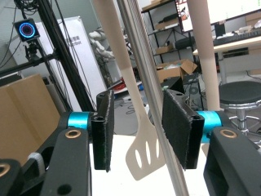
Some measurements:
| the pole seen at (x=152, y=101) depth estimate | 18.3 centimeters. |
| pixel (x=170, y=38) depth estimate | 303.4 centimeters. |
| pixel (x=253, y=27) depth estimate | 151.6 centimeters. |
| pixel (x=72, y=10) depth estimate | 302.0 centimeters. |
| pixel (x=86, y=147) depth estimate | 6.0 centimeters. |
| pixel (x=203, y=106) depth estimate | 179.0 centimeters. |
